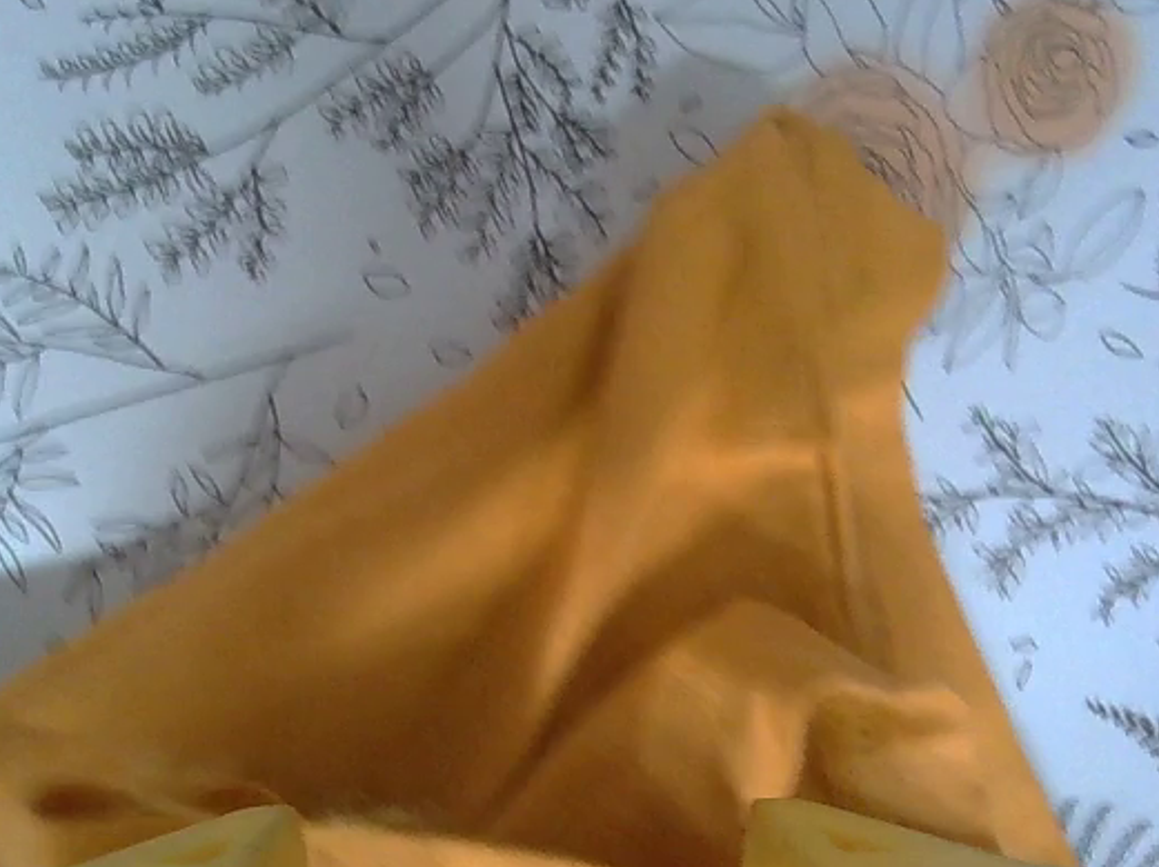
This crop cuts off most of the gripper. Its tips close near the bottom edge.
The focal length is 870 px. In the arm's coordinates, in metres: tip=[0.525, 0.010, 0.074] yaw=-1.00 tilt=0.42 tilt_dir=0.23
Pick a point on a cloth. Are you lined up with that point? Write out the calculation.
Cloth: at (626, 596)
Going straight down, the gripper lands at: (482, 731)
Gap right in the image ≈ 0.024 m
Gap up in the image ≈ 0.020 m
Image right, in the arm's axes = (cos(yaw), sin(yaw)) = (cos(-1.00), sin(-1.00)) = (0.540, -0.841)
Image up, in the arm's axes = (-sin(yaw), cos(yaw)) = (0.841, 0.540)
Move = gap right * image right + gap up * image up = 0.024 * (0.540, -0.841) + 0.020 * (0.841, 0.540) = (0.030, -0.009) m
Target = tip + move = (0.525, 0.010) + (0.030, -0.009) = (0.555, 0.001) m
Length of the move = sqrt(0.030^2 + (-0.009)^2) = 0.031 m
Lined up (within 0.02 m)? 0.031 >= 0.02, so no
